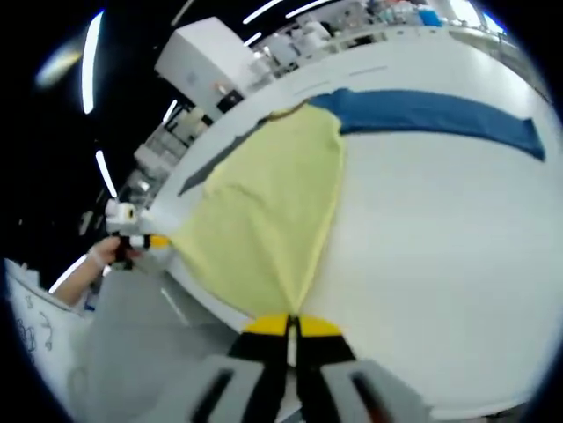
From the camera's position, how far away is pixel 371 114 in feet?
0.683

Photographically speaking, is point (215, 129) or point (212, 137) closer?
point (212, 137)

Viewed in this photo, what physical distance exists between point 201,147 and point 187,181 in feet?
1.292

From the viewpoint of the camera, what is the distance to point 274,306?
0.483ft

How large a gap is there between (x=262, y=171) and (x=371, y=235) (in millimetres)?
209

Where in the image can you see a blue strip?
[435, 113]

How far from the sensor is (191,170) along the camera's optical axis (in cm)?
72.1

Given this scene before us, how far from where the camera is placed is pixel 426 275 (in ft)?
0.321

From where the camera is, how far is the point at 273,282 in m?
0.161

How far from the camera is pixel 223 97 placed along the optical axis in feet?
6.922

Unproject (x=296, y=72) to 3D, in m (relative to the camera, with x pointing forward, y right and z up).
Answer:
(0.684, 0.040, 0.771)

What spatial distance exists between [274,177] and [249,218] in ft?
0.228

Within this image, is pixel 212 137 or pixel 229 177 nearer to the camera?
pixel 229 177

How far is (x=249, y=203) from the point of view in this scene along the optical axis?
262 mm

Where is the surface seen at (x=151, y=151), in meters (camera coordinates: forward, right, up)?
(4.149, -4.183, 2.333)

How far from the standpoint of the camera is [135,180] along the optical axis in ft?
13.181

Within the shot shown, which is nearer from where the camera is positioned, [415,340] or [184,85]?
[415,340]

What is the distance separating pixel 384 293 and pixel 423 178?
0.105m
